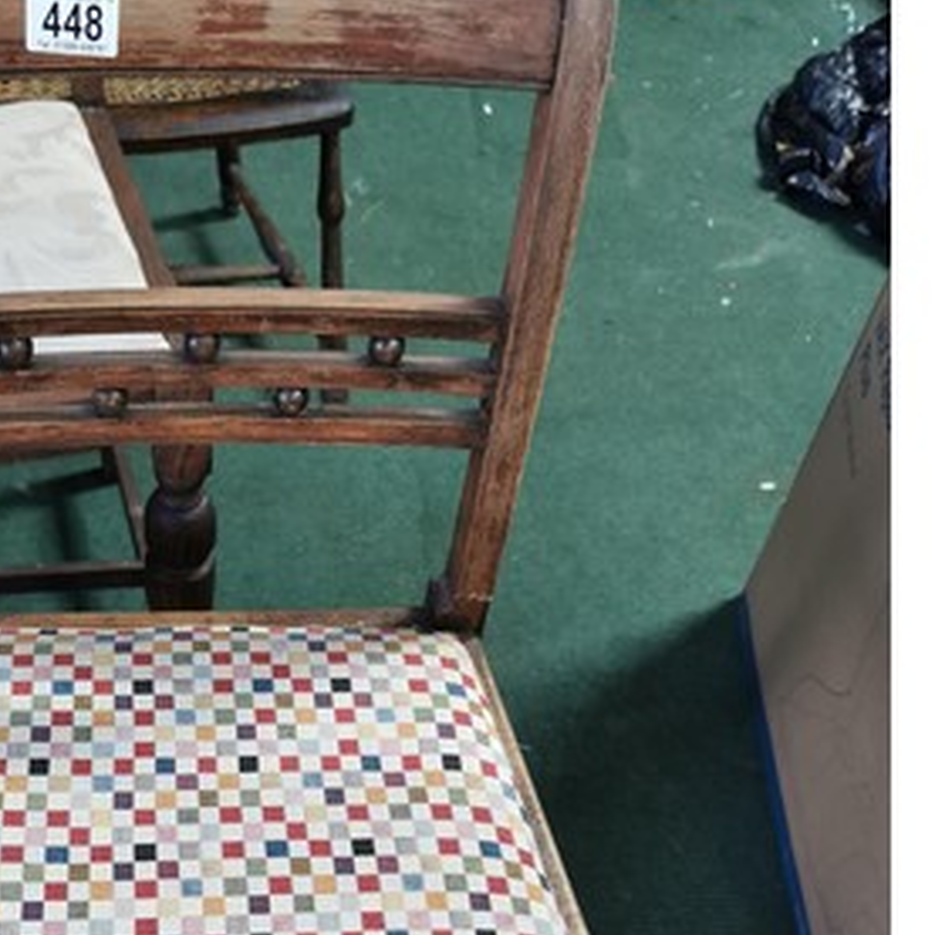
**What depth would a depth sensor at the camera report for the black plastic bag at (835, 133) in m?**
2.08 m.

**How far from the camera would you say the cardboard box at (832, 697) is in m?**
1.39 m.

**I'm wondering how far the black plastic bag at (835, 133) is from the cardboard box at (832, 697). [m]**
0.97 m.

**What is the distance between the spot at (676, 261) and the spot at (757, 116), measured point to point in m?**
0.34 m.

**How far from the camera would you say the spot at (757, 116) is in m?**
2.21 m.

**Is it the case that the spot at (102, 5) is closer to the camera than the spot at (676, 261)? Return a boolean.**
True

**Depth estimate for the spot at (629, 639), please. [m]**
1.62 m.

